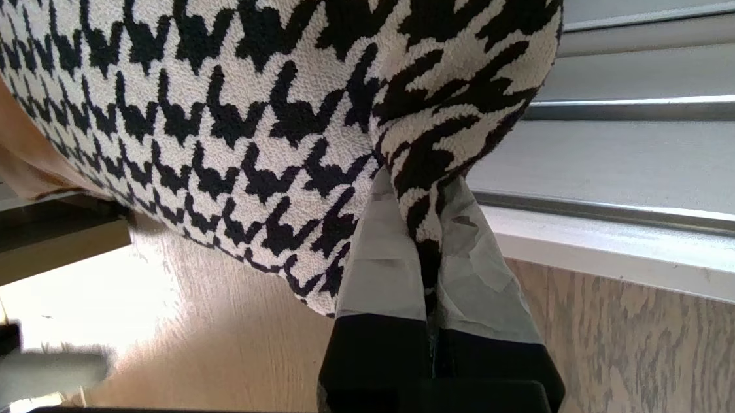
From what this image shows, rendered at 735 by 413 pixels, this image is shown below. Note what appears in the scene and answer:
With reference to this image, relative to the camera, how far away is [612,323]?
0.832 ft

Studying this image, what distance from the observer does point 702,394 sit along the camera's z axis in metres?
0.23

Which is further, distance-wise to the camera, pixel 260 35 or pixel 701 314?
pixel 701 314

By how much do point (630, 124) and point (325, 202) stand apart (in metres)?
0.17

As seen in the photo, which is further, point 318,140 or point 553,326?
point 553,326

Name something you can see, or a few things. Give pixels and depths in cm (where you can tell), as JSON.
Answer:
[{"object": "door tracks", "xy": [663, 108], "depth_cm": 20.6}, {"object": "cushion", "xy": [219, 79]}]

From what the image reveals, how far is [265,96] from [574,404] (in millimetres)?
285

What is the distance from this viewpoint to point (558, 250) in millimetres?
260

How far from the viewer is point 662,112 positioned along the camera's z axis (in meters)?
0.21

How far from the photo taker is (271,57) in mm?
144

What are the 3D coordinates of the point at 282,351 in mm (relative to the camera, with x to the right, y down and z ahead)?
(-98, 166, 489)

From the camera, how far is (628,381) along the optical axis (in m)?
0.26

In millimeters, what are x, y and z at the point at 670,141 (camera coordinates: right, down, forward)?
(154, -33, 208)

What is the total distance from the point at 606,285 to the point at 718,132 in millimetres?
102

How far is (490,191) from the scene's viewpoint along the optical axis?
0.28 meters

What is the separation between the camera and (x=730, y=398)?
226mm

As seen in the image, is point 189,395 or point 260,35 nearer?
point 260,35

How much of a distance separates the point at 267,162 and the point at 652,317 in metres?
0.23
